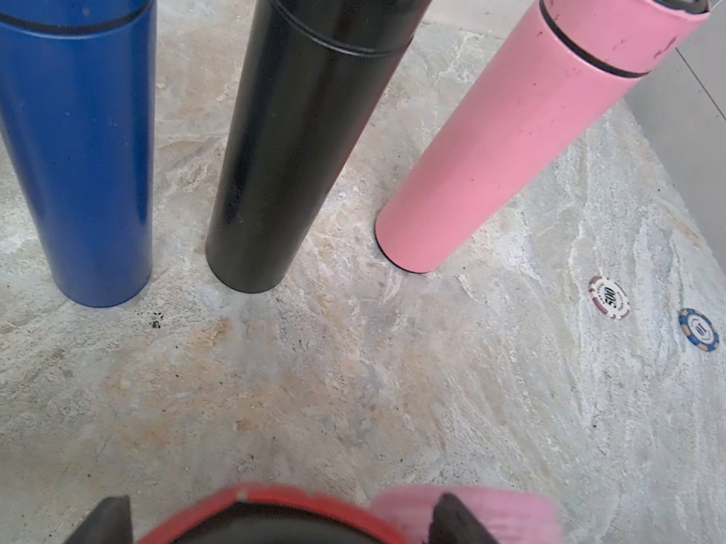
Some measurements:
Input: From this vantage point, how far off is the spot at (440, 459)? (in centimetres) Digits only.
Output: 31.9
Input: If I'm looking through this camera, how far away is the spot at (680, 396)? (in centimetres) Digits only.
Output: 44.1
Input: Are the camera and the spot at (131, 55) separated by more than 30 cm?
Output: no
Input: From where the camera stands, is the spot at (423, 56) or the spot at (250, 153) closer?
Output: spot at (250, 153)
Input: What's the length of the vector from the spot at (440, 459) to the spot at (365, 297)? (in centimetres) Digits only.
Output: 11.5
Input: The spot at (147, 43) is how far from the camera? (in centimetres) Digits only.
Output: 14.3
Input: How far is the spot at (365, 297) from where the picture was taken? (in centimetres) Digits only.
Output: 35.0
